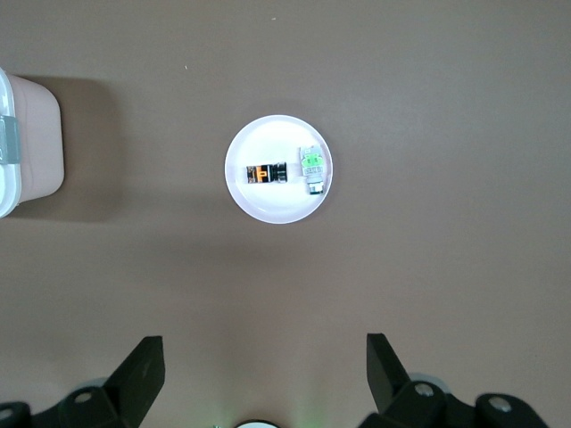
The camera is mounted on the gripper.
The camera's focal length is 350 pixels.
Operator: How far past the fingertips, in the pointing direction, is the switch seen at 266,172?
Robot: ~42.1 centimetres.
